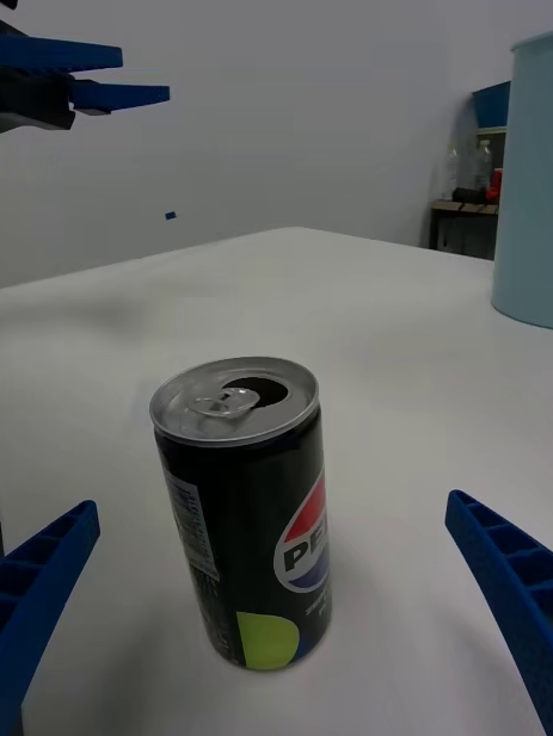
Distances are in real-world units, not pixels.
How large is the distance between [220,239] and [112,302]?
0.891 m

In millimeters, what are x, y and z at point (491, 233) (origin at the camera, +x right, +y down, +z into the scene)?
(838, -527, 1841)

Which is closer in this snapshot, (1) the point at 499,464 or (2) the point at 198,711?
(2) the point at 198,711

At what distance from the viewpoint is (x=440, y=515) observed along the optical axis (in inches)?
8.99

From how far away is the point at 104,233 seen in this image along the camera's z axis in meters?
1.258

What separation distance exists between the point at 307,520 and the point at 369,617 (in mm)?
70

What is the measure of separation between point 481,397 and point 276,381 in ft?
0.725

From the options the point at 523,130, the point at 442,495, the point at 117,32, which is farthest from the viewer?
the point at 117,32

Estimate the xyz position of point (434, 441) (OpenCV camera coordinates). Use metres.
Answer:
(0.095, 0.045, 0.283)

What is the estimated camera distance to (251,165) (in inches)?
55.61

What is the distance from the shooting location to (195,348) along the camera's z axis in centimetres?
44.6

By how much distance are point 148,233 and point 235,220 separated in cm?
27.7

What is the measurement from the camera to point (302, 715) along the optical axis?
6.03 inches

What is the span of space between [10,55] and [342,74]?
54.71 inches

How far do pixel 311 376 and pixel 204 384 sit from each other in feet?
0.116

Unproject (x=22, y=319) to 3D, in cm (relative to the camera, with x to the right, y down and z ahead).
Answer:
(-31.9, -6.2, 58.1)

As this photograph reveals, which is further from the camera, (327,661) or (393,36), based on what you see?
(393,36)

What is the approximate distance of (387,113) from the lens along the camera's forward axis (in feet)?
5.287

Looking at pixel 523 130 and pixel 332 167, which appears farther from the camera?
pixel 332 167

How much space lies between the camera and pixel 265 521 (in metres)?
0.135

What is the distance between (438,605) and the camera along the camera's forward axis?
0.185 meters

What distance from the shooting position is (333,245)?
2.572ft

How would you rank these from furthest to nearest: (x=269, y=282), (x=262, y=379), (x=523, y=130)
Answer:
(x=269, y=282) > (x=523, y=130) > (x=262, y=379)
